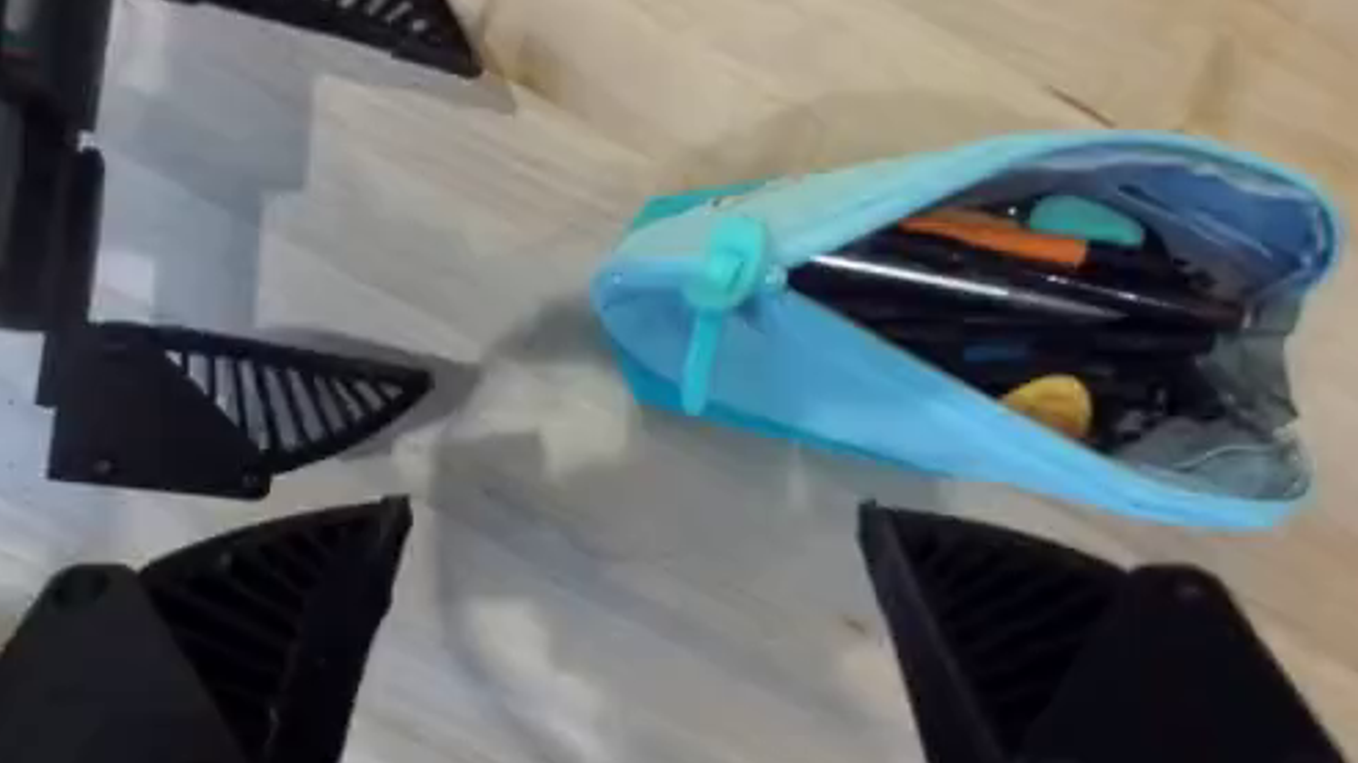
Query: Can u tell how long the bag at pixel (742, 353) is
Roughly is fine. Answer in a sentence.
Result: It's about 9in long.
